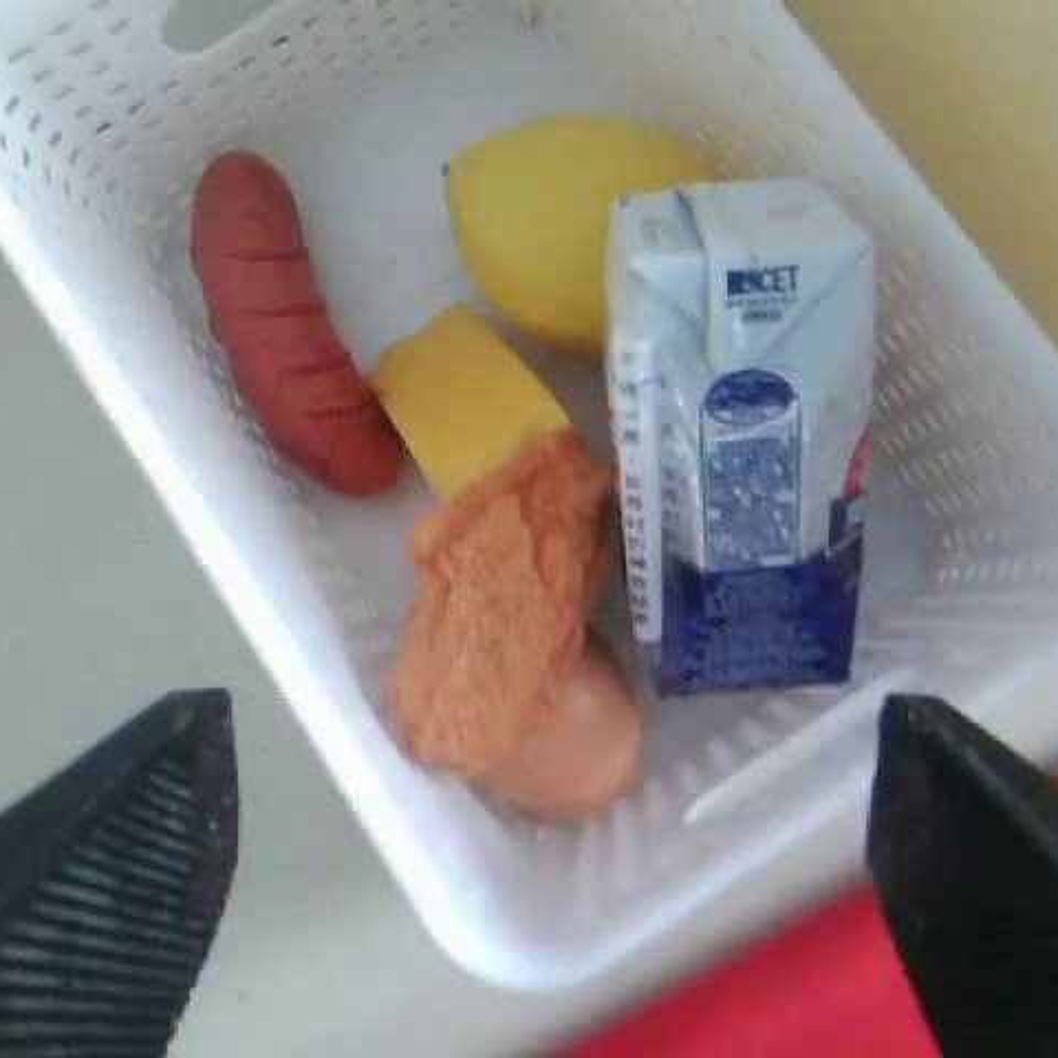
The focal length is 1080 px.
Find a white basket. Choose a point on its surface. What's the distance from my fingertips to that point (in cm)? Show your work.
Where the fingertips would meet: pixel (566, 769), depth ≈ 12.0 cm
White basket: pixel (1019, 512), depth ≈ 22.2 cm
Forward = object depth − fingertip depth = 22.2 − 12.0 = 10.2 cm
Right of the fingertips ≈ 9.3 cm
Down from the fingertips ≈ -2.5 cm
Distance = √(forward² + right² + down²) = √(10.2² + 9.3² + (-2.5)²) = 14.0 cm
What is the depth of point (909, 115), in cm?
25.3
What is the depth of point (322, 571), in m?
0.251
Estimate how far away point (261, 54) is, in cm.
26.0
